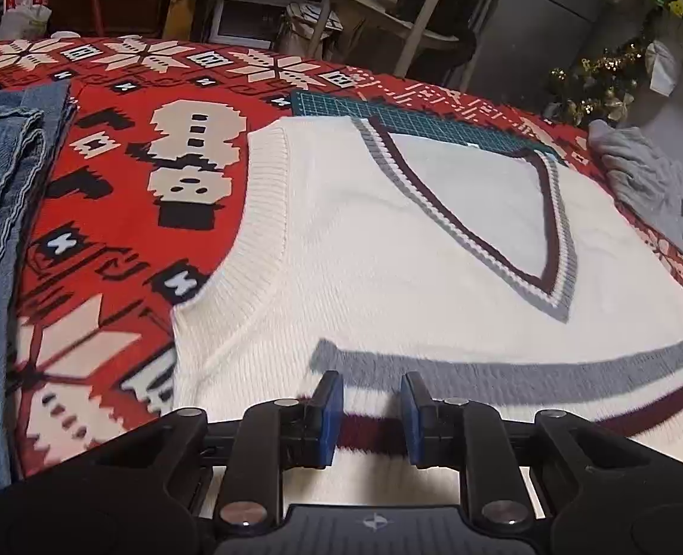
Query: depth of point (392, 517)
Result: About 6.0 cm.
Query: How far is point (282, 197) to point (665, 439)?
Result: About 26.4 cm.
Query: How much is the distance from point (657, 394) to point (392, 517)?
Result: About 24.8 cm.
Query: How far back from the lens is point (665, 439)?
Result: About 19.4 cm.
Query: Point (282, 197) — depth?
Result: About 24.4 cm.
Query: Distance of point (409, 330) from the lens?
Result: About 20.4 cm.
